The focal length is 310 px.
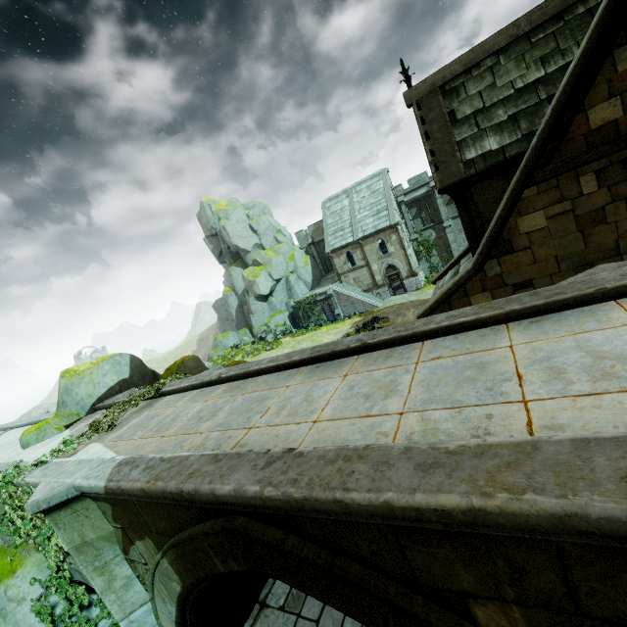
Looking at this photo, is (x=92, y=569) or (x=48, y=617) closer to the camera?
(x=92, y=569)

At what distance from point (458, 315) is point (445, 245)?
33.4 metres

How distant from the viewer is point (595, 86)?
6672 mm

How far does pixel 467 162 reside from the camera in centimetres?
860

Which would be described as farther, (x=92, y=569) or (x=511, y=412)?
(x=92, y=569)

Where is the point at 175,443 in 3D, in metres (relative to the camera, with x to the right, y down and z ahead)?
(-2.60, 2.45, 5.92)

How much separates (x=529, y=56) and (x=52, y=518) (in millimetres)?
14829

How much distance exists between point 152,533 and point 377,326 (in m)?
24.0

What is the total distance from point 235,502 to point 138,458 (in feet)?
9.48

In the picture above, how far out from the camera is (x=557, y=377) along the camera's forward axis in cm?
330

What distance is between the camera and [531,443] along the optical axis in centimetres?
239

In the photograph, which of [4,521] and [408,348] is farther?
[4,521]

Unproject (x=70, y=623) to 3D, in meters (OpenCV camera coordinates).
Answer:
(-6.02, 7.67, 7.76)

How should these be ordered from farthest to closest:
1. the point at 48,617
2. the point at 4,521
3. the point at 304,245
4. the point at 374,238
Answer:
1. the point at 304,245
2. the point at 374,238
3. the point at 4,521
4. the point at 48,617

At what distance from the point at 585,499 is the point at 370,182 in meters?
37.7

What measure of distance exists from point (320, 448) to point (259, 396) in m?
3.22

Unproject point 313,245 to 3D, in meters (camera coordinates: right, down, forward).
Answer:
(-0.07, -9.22, 42.44)

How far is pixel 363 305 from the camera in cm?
3450

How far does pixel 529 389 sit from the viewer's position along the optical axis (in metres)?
3.31

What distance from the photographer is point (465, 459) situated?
2.50m

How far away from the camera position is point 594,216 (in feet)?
24.2

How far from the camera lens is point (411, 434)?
3.41m

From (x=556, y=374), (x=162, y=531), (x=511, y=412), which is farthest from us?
(x=162, y=531)
